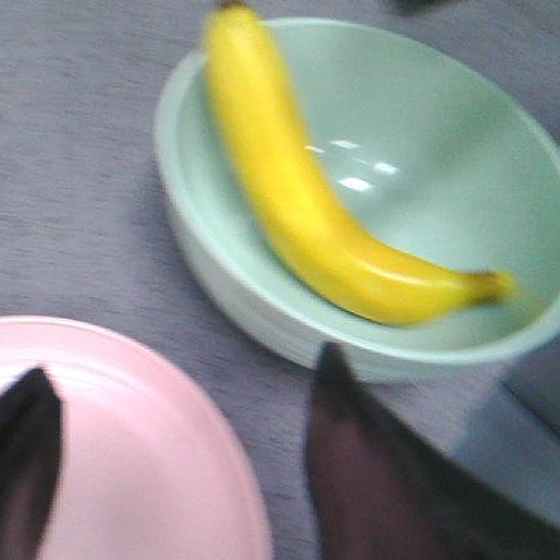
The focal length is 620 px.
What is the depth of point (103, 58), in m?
0.42
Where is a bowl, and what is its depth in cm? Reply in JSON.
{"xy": [449, 190], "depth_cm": 34.7}
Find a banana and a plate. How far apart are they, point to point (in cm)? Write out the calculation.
Banana: at (298, 190), depth ≈ 29.7 cm
Plate: at (158, 480), depth ≈ 27.7 cm
Offset in the image plane ≈ 14.8 cm
Depth offset = 29.7 − 27.7 = 2.0 cm
Distance = √(offset in the image plane² + depth offset²) = √(14.8² + 2.0²) = 14.9 cm
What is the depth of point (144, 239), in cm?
35.0
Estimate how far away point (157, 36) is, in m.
0.45
